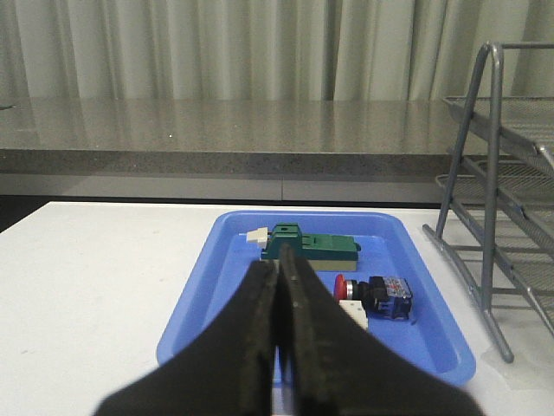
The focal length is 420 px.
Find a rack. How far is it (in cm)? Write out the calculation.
Pixel: (500, 198)
Edge pixels: (488, 42), (488, 328)
Span in pixels = 328 − 42 = 286 px
Physical span ≈ 27.9 cm
Depth = focal length × physical span / span in pixels = 420 × 27.9 / 286 = 41.0 cm
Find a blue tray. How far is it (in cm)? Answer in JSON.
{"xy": [429, 340], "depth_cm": 39.6}
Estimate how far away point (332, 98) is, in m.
1.208
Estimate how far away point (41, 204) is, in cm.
77.2
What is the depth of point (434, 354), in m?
0.382
